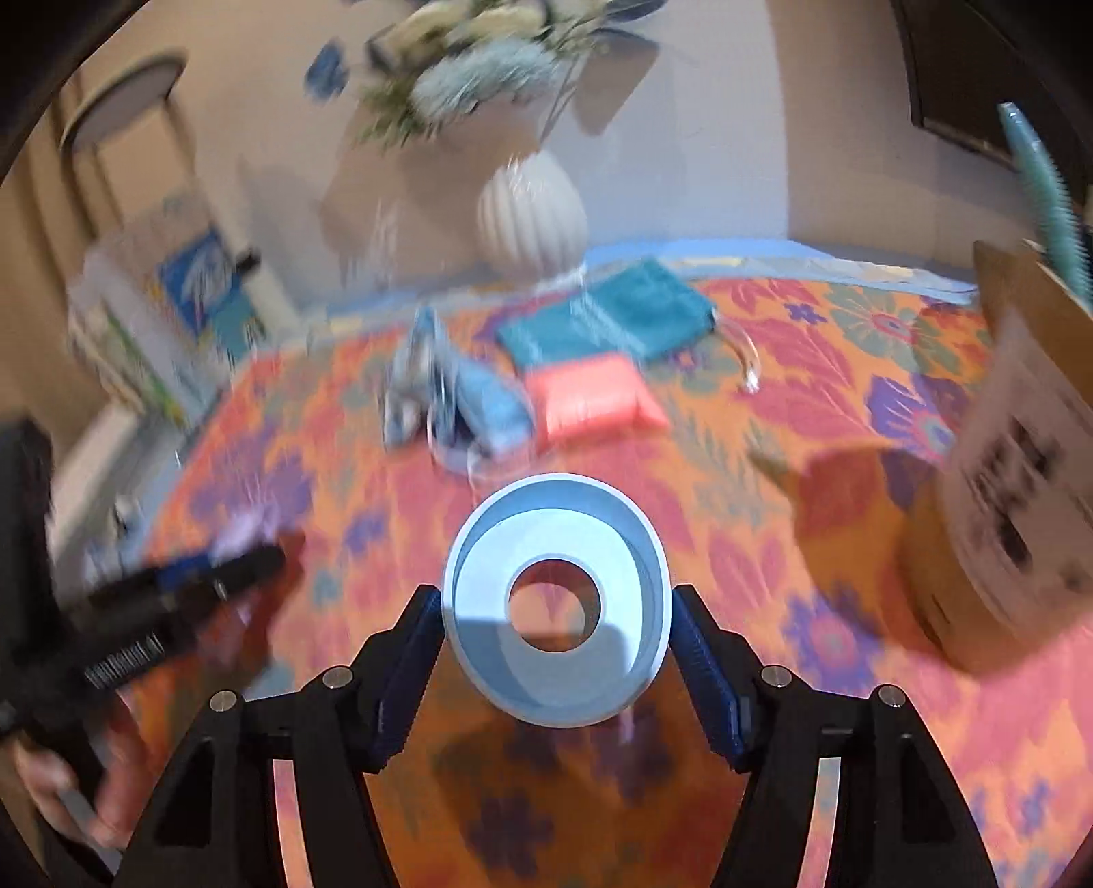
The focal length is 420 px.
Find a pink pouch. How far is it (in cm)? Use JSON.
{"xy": [591, 404], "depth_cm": 18.7}
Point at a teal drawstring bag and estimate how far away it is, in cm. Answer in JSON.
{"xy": [607, 317], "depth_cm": 25.9}
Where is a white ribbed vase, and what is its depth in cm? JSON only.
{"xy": [532, 211], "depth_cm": 26.8}
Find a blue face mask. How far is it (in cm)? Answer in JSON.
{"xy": [485, 404], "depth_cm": 19.8}
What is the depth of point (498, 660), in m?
0.104
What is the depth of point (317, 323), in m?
0.421
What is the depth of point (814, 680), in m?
0.110
